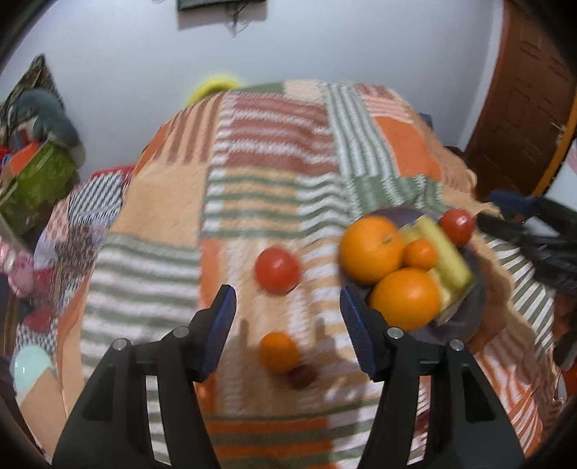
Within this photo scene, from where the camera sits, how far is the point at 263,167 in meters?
0.29

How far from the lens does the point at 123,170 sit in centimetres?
48.8

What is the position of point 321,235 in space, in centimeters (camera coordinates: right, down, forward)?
(3.6, 0.3, 24.7)

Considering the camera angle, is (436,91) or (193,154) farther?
(436,91)

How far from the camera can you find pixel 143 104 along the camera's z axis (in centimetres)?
80.9

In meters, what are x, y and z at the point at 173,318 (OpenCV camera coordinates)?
(-0.110, 0.081, 0.179)

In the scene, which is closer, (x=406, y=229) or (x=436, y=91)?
(x=406, y=229)

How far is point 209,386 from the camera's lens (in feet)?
0.48

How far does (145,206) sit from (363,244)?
245 mm

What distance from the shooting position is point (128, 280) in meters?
0.17

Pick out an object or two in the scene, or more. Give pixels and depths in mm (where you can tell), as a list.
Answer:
- wooden door (523,90)
- small dark red fruit (302,375): 157 mm
- red tomato (278,271): 203 mm

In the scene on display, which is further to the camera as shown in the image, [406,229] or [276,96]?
[276,96]

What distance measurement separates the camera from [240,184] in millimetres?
274

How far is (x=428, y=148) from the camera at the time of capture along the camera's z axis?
0.38m

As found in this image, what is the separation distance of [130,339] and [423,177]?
0.46 m

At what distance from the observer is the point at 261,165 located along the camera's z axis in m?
0.29

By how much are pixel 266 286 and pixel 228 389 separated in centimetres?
10.4

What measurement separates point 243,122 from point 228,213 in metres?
0.16
